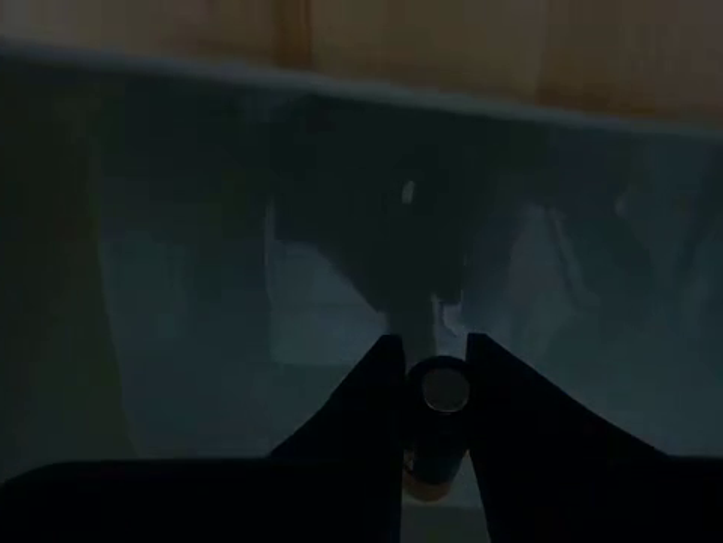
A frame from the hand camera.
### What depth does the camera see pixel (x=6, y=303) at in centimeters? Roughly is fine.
12 centimeters

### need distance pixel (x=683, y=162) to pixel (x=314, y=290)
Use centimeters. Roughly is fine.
10 centimeters

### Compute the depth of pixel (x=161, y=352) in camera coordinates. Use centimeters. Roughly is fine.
13 centimeters

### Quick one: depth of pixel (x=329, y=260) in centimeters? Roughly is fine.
12 centimeters

